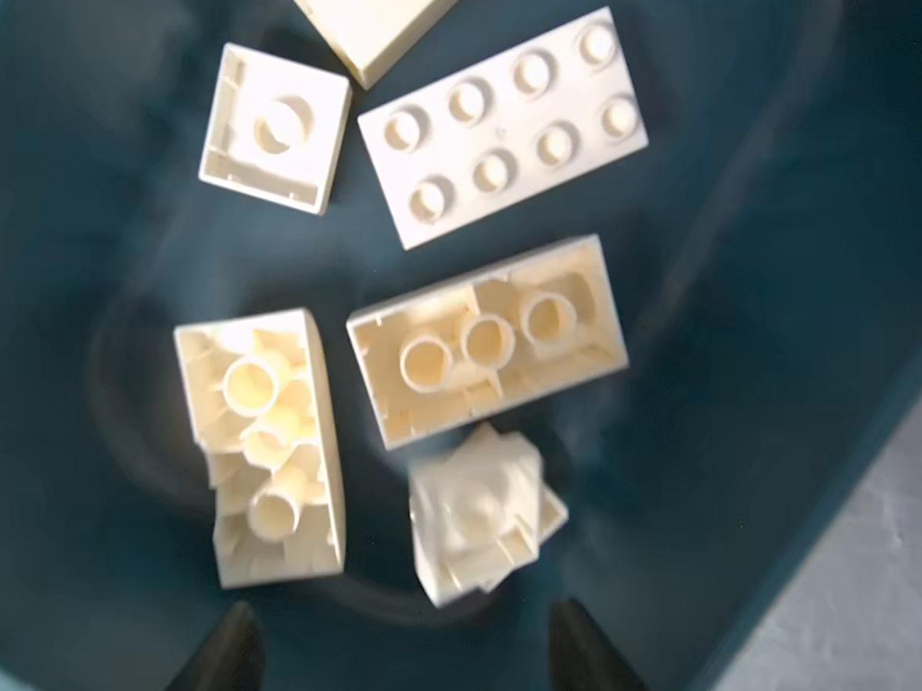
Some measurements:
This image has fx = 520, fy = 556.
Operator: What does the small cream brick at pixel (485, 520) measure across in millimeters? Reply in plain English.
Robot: The breadth of the small cream brick at pixel (485, 520) is about 38 mm.
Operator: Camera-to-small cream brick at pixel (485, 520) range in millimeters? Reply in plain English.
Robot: From where the picture was taken, the small cream brick at pixel (485, 520) is about 134 mm away.
